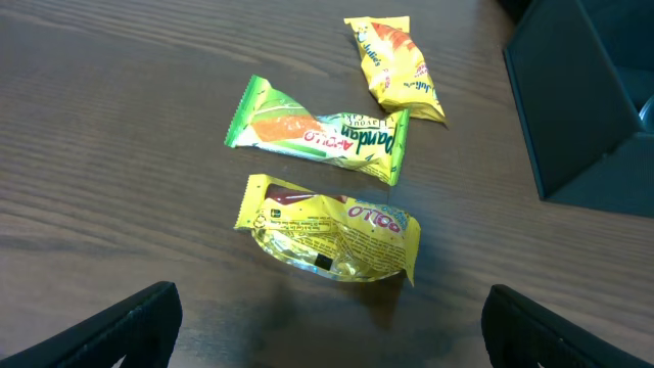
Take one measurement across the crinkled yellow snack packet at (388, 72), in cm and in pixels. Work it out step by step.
Physical size: about 4.7 cm
Edge pixels: (367, 81), (424, 60)
Size in pixels = sqrt((424 - 367)^2 + (81 - 60)^2) = 61 px
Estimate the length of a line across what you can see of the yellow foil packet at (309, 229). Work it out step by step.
Physical size: about 10.3 cm
Edge pixels: (239, 212), (416, 256)
Size in pixels = sqrt((416 - 239)^2 + (256 - 212)^2) = 182 px
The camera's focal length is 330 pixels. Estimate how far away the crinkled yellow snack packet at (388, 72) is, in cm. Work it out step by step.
Depth = focal length * physical size / size in pixels = 330 * 4.7 / 61 = 25.4 cm
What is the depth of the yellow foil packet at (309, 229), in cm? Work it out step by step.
Depth = focal length * physical size / size in pixels = 330 * 10.3 / 182 = 18.7 cm
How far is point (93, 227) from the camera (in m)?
0.198
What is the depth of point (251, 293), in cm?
18.7
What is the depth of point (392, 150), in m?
0.224
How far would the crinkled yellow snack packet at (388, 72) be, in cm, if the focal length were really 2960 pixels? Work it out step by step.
Depth = focal length * physical size / size in pixels = 2960 * 4.7 / 61 = 228.1 cm
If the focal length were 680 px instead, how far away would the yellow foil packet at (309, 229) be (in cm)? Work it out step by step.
Depth = focal length * physical size / size in pixels = 680 * 10.3 / 182 = 38.5 cm
